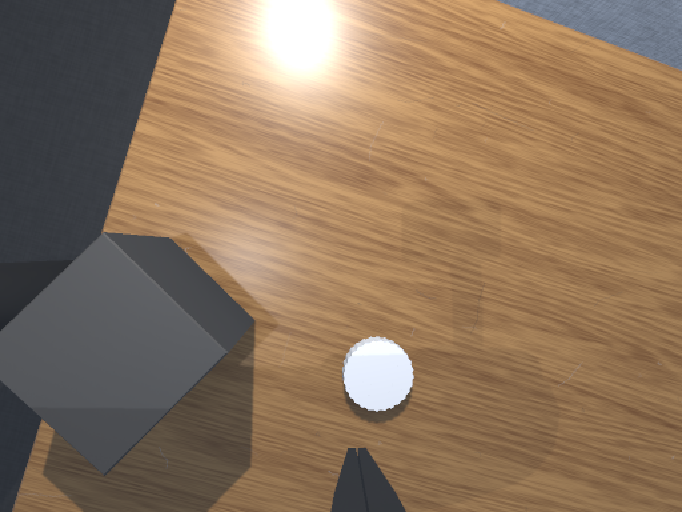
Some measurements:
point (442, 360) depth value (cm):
28
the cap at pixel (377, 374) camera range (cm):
27
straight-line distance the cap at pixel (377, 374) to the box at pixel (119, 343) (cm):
16
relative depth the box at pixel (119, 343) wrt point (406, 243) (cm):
-10
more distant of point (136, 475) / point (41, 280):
point (41, 280)
